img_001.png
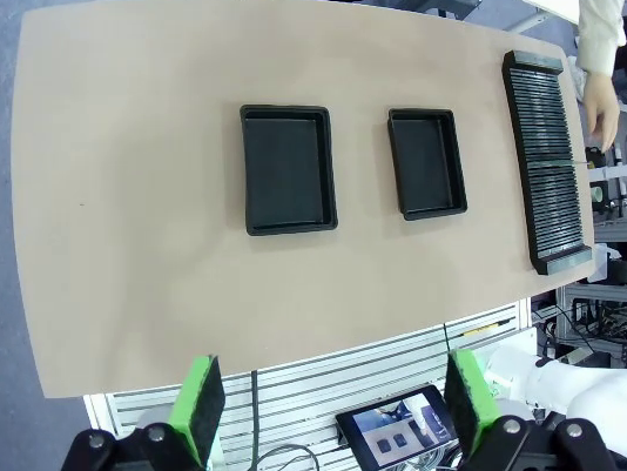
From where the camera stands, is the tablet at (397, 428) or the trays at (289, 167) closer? The trays.
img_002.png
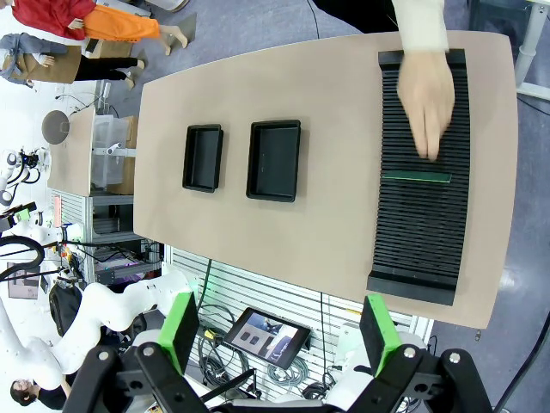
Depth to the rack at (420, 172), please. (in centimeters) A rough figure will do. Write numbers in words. Fifty-four centimetres.
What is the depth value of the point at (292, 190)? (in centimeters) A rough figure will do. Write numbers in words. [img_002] Seventy-two centimetres.
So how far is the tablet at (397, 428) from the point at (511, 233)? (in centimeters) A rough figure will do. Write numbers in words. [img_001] Forty-six centimetres.
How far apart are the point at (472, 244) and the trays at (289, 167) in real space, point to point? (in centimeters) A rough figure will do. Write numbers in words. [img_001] Thirty-eight centimetres.
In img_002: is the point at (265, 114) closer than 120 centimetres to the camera Yes.
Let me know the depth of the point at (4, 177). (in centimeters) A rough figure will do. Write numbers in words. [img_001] One hundred seventeen centimetres.
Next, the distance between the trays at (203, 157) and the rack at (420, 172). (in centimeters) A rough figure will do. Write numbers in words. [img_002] Sixty-one centimetres.
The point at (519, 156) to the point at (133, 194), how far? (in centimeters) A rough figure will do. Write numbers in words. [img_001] Seventy-four centimetres.
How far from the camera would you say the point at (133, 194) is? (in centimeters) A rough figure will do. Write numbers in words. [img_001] Fifty-seven centimetres.
